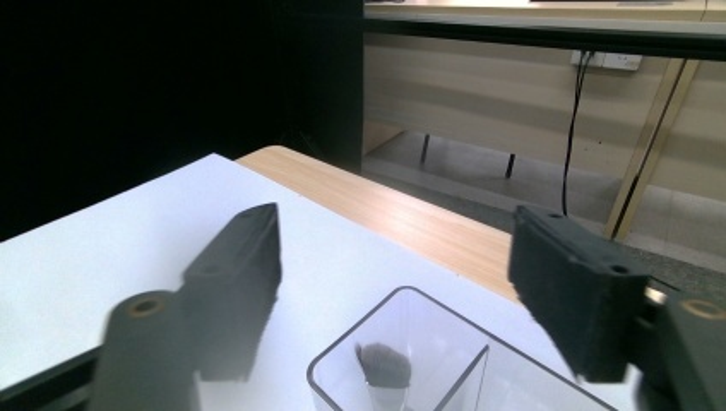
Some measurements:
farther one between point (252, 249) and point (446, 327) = point (446, 327)
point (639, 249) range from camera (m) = 1.29
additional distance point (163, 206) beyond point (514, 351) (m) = 0.29
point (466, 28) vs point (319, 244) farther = point (466, 28)
